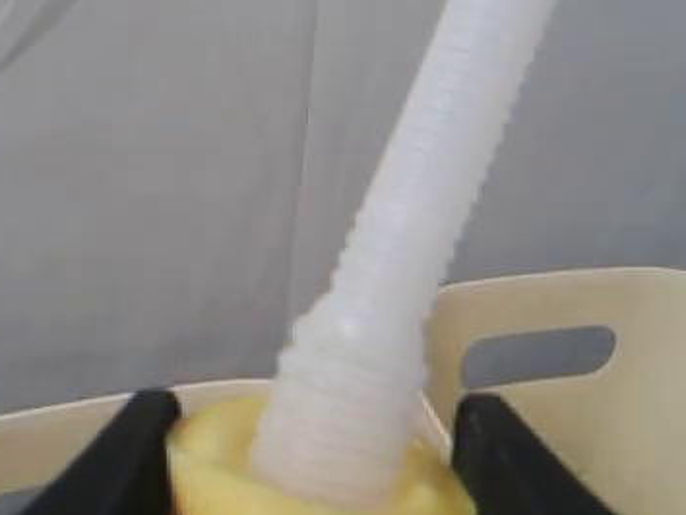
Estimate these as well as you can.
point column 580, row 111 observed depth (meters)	0.504
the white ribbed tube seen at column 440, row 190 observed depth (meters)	0.121
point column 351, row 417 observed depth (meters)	0.110
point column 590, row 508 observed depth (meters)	0.091
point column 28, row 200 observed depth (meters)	0.408
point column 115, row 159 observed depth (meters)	0.412
